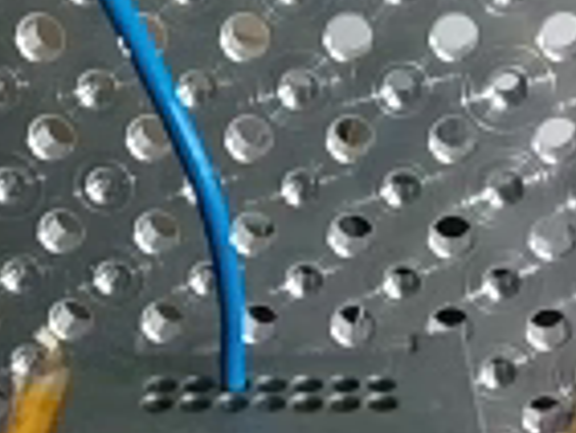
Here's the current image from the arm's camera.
1. What's the distance from my viewpoint to the surface at 475,116?
23.6 cm
2. How far does the surface at 410,116 lie from the point of view of this shot?
23.8 cm
3. Please determine how far apart the surface at 108,345 and the surface at 288,238 are.
4.6 cm
4. For this image, determine the depth of the surface at 459,26.
23.1 cm
5. how about the surface at 288,238, is it farther than 61 cm from the camera
Nope
6. how far is it the surface at 459,26 to the surface at 210,316
7.9 cm
7. Camera distance of the surface at 210,316?
25.7 cm
